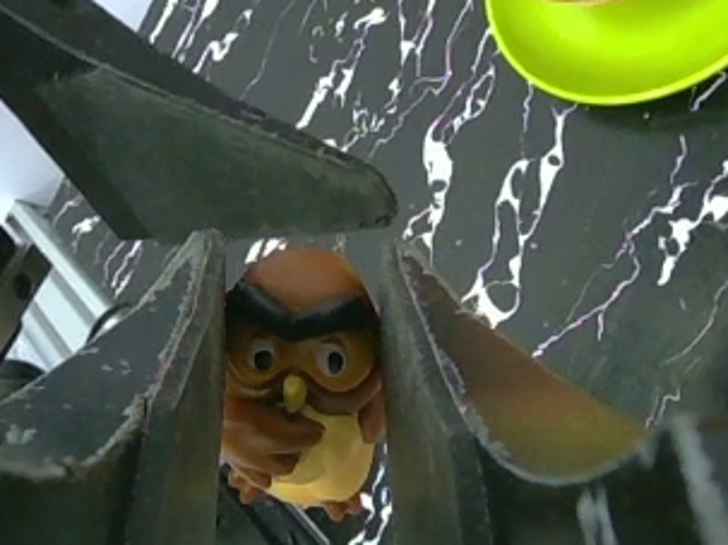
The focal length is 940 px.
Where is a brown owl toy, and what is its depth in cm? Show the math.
Location: (303, 421)
Opposite edges: (303, 248), (303, 505)
Apparent span = 505 - 248 = 257 px
Real span: about 4.1 cm
Distance = focal length * real span / apparent span = 940 * 4.1 / 257 = 15.0 cm
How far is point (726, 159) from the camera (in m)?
0.350
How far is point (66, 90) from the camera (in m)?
0.193
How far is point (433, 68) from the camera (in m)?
0.470
